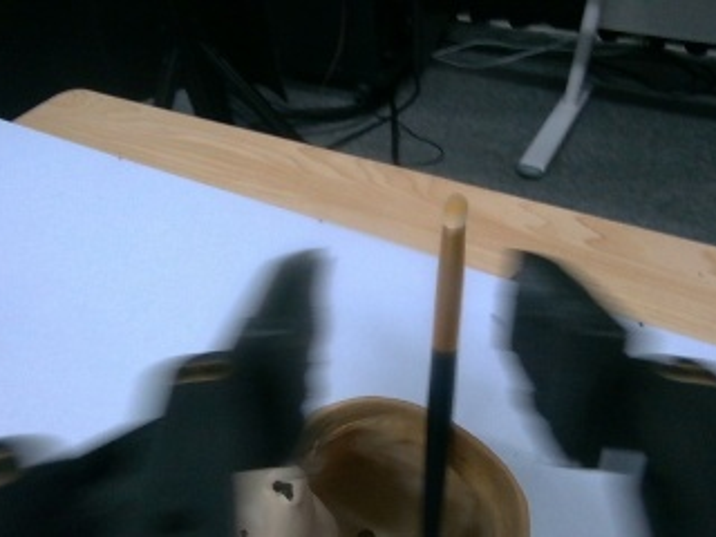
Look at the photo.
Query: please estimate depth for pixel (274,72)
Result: I'd estimate 1.41 meters.
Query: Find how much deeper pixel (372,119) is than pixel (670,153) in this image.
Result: Around 0.25 meters, I think.
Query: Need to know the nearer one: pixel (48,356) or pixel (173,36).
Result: Pixel (48,356) is the nearer one.
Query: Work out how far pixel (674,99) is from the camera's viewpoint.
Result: Its depth is about 1.49 meters.
